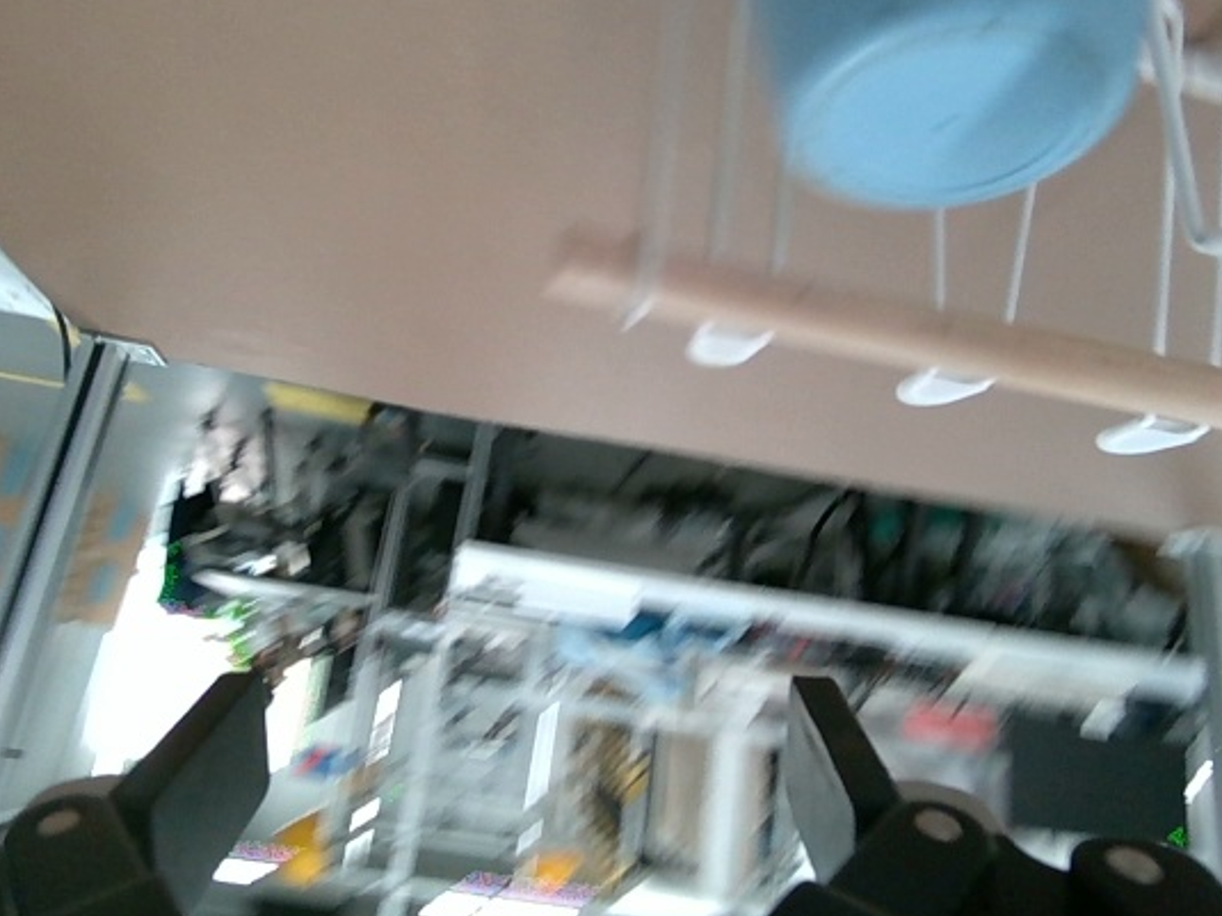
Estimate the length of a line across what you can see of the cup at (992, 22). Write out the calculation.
Real size ≈ 5.8 cm
Opposite edges: (754, 22), (1145, 22)
Size in the image = 1145 - 754 = 391 px
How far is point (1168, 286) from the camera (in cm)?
47.8
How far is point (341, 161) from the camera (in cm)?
47.9
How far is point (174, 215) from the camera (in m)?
0.564
